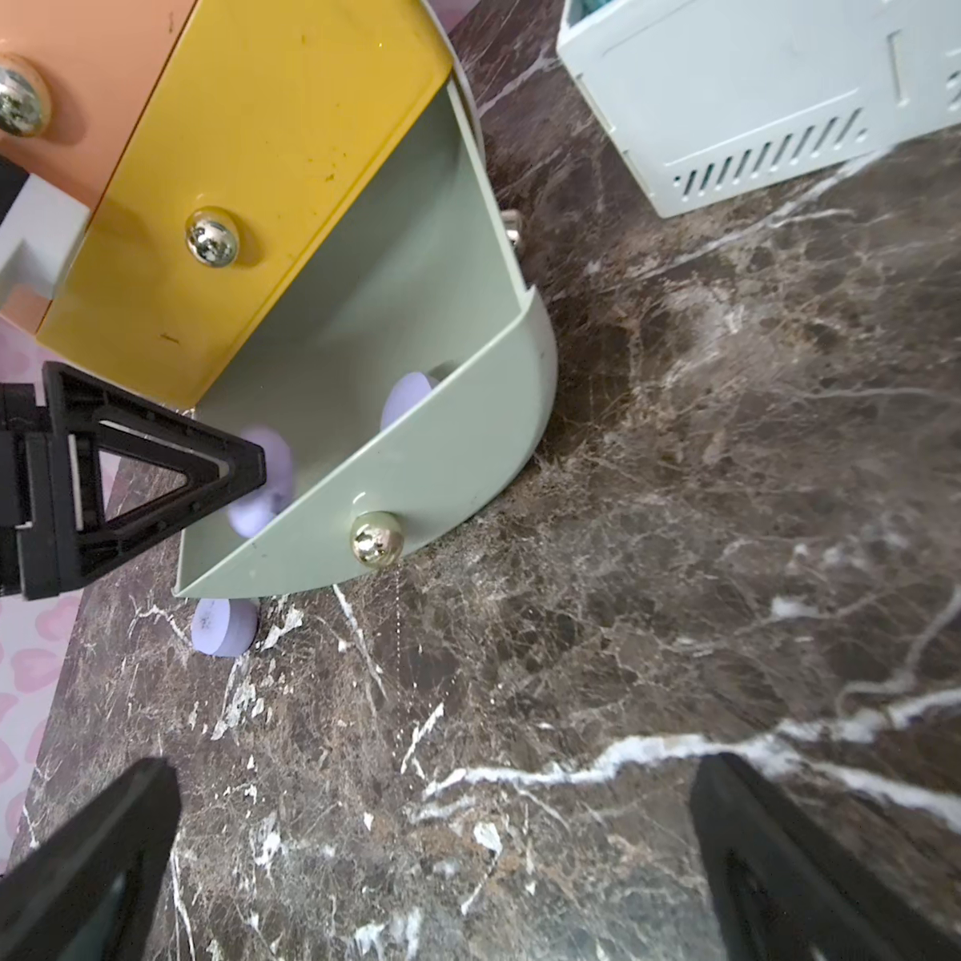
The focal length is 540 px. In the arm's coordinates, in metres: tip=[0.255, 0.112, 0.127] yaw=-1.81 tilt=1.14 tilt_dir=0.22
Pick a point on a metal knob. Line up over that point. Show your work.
Metal knob: pixel (377, 538)
Spot straight below the gripper: (687, 793)
Error right in the image ≈ -0.082 m
Error up in the image ≈ 0.085 m
Image right, in the arm's axes = (cos(yaw), sin(yaw)) = (cos(-1.81), sin(-1.81)) = (-0.237, -0.972)
Image up, in the arm's axes = (-sin(yaw), cos(yaw)) = (0.972, -0.237)
Move = error right × image right + error up × image up = -0.082 × (-0.237, -0.972) + 0.085 × (0.972, -0.237) = (0.102, 0.060) m
Target = tip + move = (0.255, 0.112) + (0.102, 0.060) = (0.357, 0.172) m
Distance to move = √(0.102² + 0.060²) = 0.118 m
Lined up before the move (within 0.02 m)? 0.118 ≥ 0.02, so no
